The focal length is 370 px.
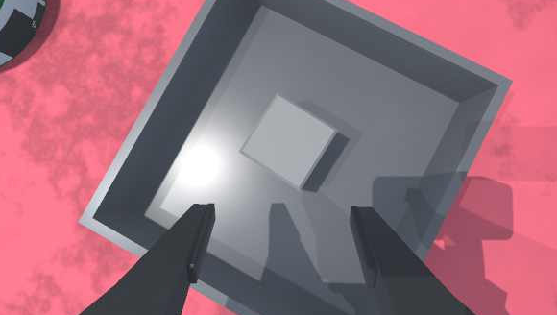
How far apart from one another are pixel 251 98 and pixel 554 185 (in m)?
0.161

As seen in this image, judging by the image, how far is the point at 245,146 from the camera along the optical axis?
0.523 feet

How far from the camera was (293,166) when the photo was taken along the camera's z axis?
158mm

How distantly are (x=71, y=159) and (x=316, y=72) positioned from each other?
13.9 cm

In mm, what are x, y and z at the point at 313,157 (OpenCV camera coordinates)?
(15, 0, 158)

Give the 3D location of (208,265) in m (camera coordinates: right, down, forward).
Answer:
(-0.033, 0.051, 0.175)

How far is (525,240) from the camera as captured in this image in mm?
187

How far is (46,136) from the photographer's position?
198 mm

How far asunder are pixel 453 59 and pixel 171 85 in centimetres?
12.2

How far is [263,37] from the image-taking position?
19.5 centimetres

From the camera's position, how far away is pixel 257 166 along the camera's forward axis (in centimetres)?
19.1

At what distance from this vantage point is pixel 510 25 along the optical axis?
19.4 cm

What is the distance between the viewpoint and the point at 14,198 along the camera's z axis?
0.646 feet

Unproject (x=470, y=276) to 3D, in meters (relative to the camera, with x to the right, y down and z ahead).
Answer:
(0.095, 0.059, 0.187)

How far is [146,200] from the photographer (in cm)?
19.1
